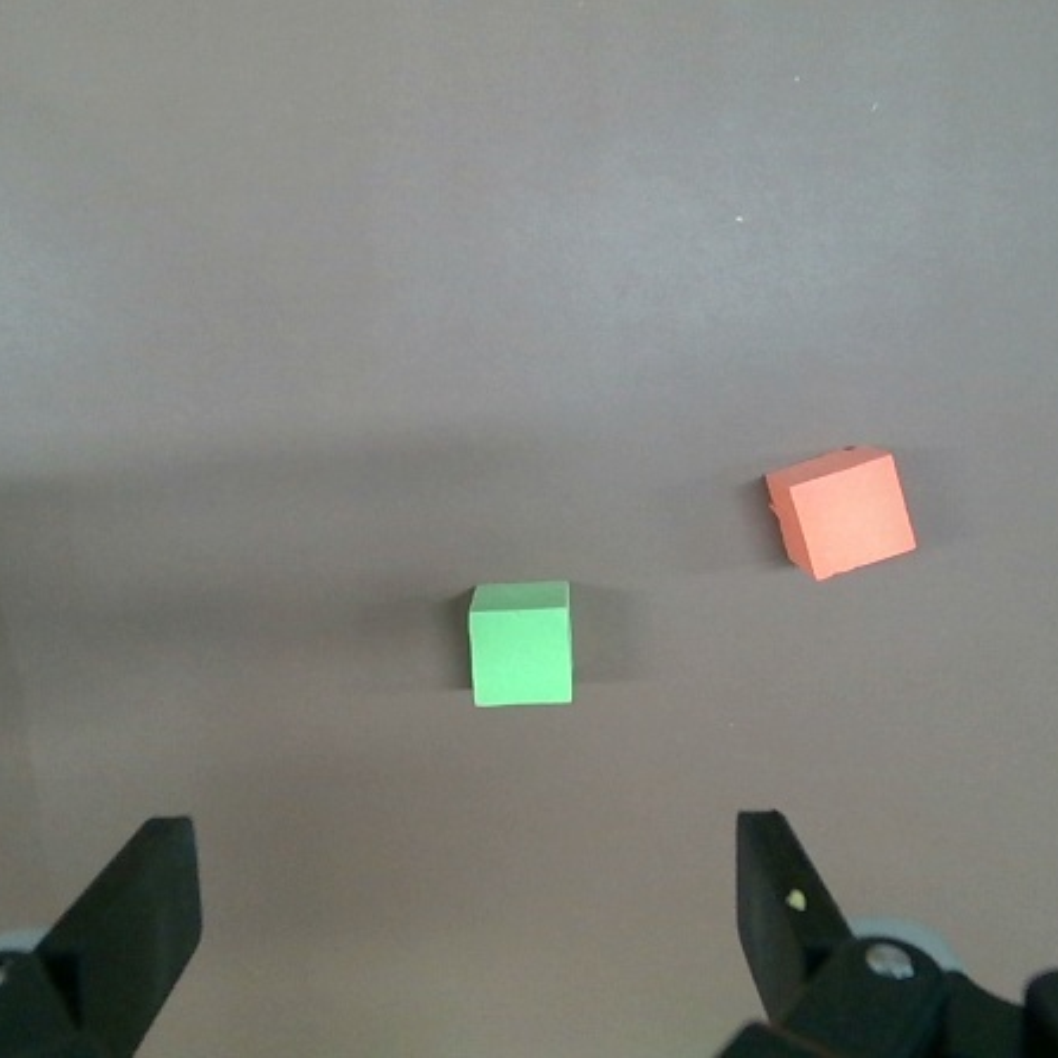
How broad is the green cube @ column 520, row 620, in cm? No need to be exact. About 6 centimetres
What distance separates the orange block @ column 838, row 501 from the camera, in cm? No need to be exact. About 53 centimetres
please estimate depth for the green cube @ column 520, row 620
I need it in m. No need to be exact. About 0.54 metres
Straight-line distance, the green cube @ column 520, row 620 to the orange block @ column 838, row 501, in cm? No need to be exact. About 20 centimetres
